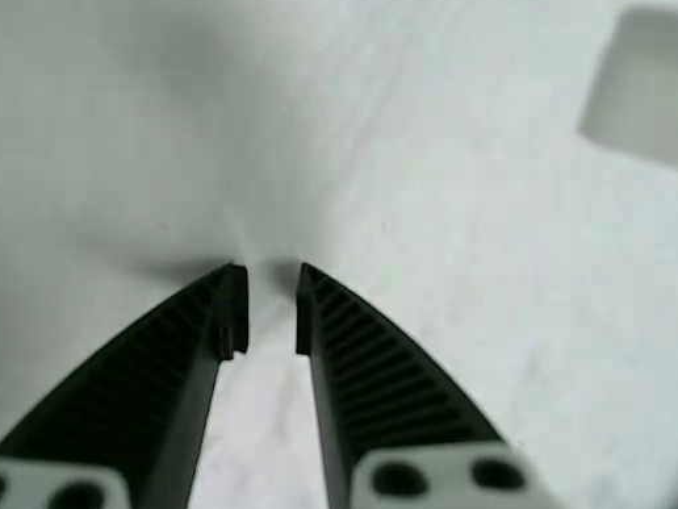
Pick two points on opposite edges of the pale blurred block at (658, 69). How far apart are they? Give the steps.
Real size ≈ 3.7 cm
Edge pixels: (635, 155), (674, 10)
Size in the image = √((674 − 635)² + (155 − 10)²) = 150 px
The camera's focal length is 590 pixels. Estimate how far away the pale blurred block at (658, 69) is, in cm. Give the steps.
Depth = focal length × real size ÷ size in the image = 590 × 3.7 ÷ 150 = 14.6 cm
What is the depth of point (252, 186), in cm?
15.3
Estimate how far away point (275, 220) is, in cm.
15.6
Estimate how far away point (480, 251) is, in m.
0.16
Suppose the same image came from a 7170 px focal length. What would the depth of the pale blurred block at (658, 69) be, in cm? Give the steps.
Depth = focal length × real size ÷ size in the image = 7170 × 3.7 ÷ 150 = 176.9 cm
